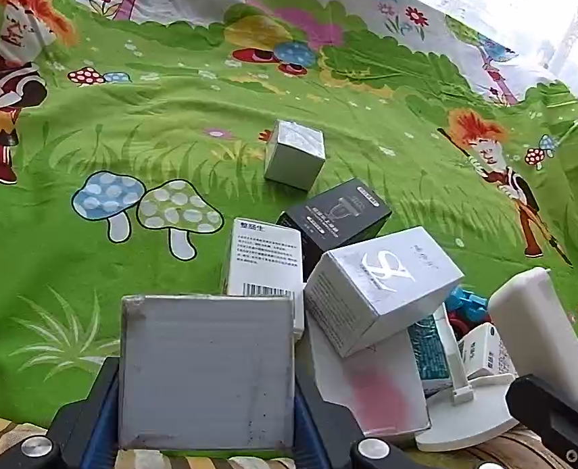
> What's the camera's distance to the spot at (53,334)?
18.2 cm
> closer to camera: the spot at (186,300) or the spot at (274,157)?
The spot at (186,300)
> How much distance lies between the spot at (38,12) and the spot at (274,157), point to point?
27.7 cm
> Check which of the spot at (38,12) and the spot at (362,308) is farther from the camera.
The spot at (38,12)
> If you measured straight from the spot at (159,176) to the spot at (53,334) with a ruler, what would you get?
14.4 cm
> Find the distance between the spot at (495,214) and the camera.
44.3 cm
